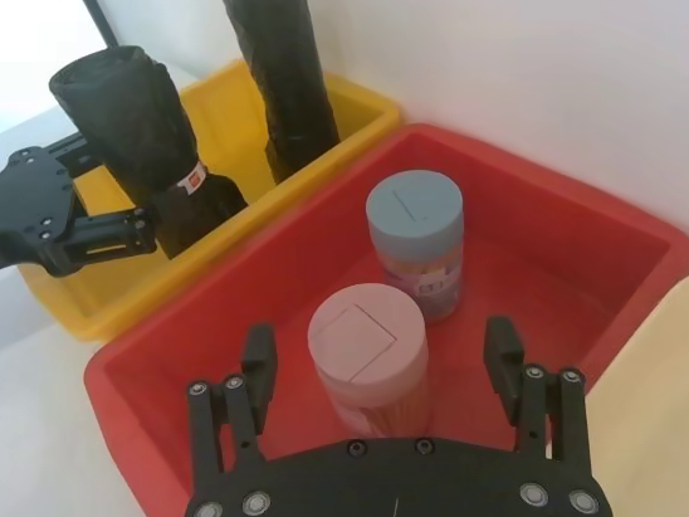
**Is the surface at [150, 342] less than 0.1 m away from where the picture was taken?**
nope

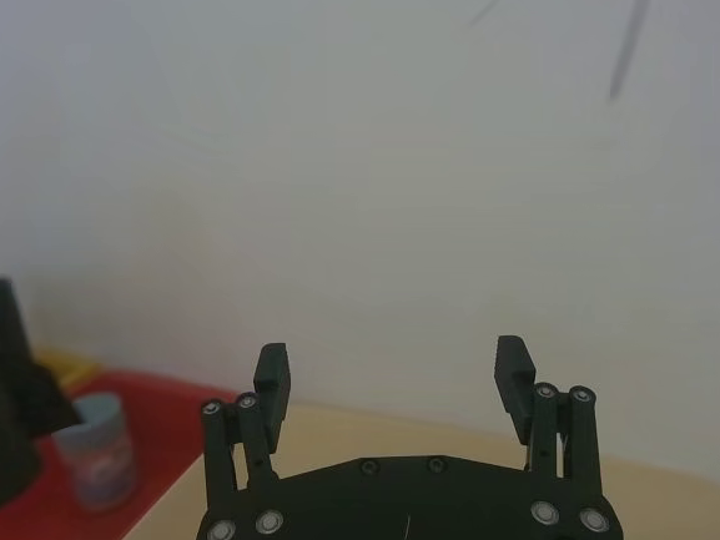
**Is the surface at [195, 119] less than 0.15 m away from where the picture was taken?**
nope

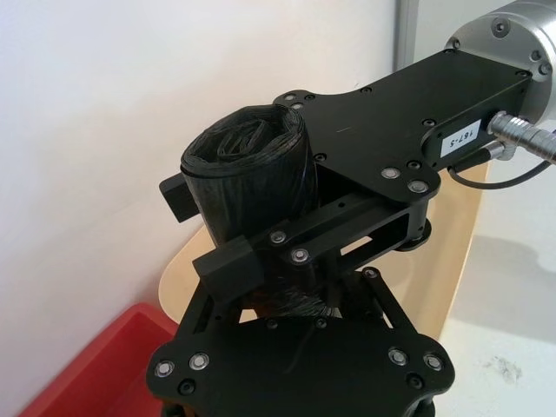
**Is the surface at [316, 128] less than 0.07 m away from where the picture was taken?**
nope

